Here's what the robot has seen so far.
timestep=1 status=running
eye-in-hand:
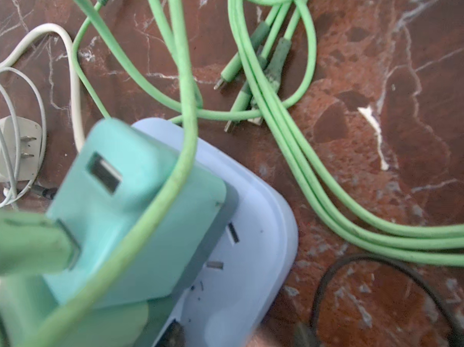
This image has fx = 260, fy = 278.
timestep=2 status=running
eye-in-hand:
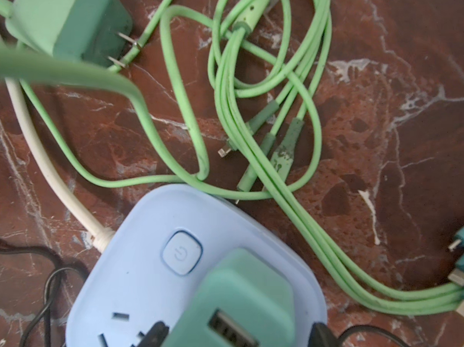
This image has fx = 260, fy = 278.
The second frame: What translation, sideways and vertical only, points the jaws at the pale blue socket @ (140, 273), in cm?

Move the gripper 4.0 cm left and 0.5 cm up.

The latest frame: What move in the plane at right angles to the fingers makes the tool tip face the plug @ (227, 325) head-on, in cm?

Move 0.1 cm left and 3.2 cm up to align with the plug @ (227, 325).

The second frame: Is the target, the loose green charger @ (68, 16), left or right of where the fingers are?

Left, judging by the image.

